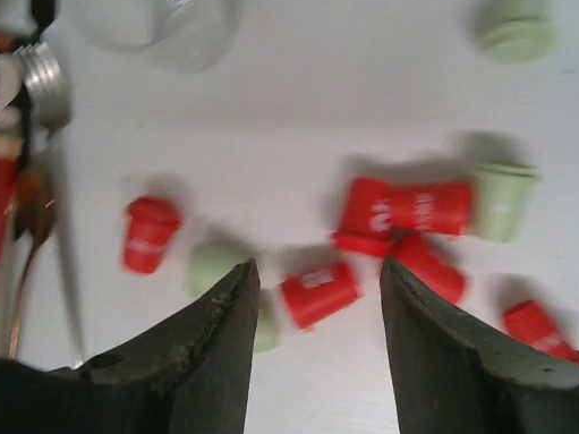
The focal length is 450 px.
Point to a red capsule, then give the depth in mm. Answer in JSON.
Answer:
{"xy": [318, 294], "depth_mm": 256}

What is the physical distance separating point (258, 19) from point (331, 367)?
229mm

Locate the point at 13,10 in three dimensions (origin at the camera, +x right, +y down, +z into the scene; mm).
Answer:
(-199, -148, 313)

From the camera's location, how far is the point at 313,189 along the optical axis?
28.2cm

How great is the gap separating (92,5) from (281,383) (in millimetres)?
289

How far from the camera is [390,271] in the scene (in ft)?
0.417

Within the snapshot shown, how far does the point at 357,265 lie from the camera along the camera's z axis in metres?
0.278

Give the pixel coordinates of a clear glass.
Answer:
(163, 8)

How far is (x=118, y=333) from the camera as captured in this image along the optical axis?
0.312 m

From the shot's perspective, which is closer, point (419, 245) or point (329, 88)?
point (419, 245)

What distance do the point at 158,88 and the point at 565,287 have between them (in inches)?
11.21

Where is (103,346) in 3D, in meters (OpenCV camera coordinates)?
(-0.130, 0.091, 0.314)

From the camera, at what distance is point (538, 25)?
22.5 centimetres

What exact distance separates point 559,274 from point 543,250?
0.054 feet

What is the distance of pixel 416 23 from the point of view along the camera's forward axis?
10.45 inches

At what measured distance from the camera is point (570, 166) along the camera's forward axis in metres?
0.253

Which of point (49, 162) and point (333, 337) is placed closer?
point (333, 337)

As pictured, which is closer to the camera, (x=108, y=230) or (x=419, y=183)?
(x=419, y=183)

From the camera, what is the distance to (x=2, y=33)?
1.016 ft
